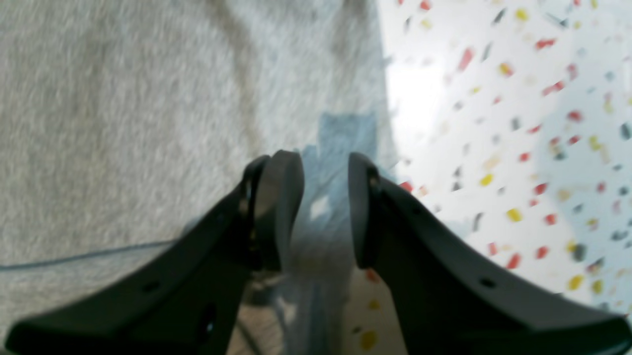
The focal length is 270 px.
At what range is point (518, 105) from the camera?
0.663ft

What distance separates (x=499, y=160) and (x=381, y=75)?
10.8 cm

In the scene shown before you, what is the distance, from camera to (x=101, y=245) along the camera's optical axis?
0.16 metres

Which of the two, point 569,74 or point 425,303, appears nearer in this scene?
point 425,303

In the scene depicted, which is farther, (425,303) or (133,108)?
(133,108)

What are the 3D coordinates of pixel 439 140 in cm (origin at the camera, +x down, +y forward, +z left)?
(-2.7, 19.4, -8.9)

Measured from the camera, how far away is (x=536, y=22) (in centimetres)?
20.6

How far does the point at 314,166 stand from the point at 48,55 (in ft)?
0.57

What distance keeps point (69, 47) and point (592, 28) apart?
376 mm

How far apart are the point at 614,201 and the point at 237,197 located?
28.5cm

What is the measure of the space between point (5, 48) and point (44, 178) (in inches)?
3.20

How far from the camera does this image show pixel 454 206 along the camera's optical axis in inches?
7.64

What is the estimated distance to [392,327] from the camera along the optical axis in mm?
185

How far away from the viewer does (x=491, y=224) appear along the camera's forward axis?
0.646ft

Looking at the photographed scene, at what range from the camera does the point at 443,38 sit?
197 millimetres

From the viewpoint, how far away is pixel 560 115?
0.20m

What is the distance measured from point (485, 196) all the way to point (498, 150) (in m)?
0.04

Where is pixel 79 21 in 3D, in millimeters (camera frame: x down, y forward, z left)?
(-97, 164, 146)

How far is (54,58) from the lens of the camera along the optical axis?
0.530ft

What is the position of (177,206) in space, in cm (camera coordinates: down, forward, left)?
(1.8, 17.0, 8.8)

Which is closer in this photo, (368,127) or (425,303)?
(425,303)
